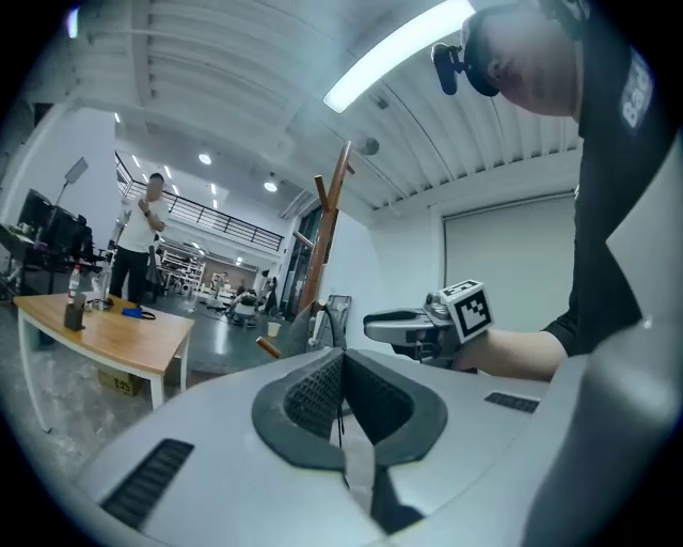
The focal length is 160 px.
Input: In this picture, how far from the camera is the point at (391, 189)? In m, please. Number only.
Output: 2.076
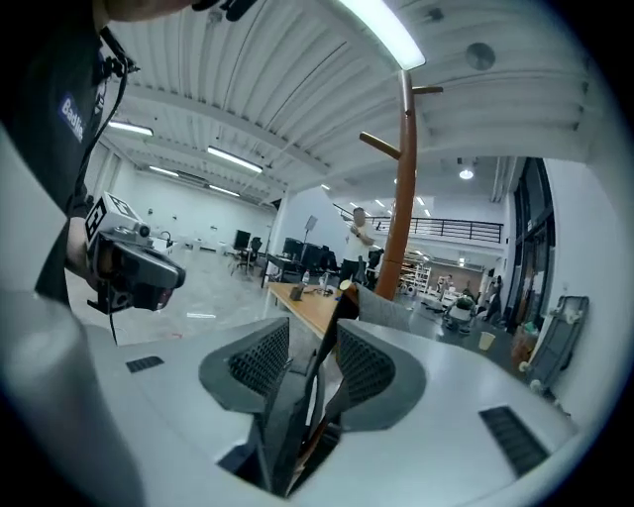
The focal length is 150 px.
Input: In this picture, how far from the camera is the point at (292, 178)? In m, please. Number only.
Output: 3.683
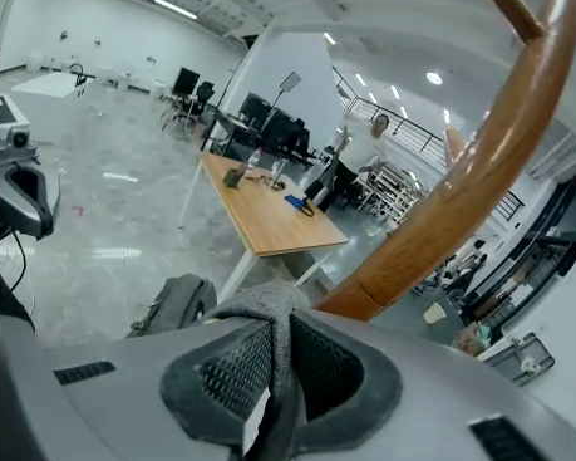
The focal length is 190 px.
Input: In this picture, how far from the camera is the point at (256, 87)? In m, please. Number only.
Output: 3.102
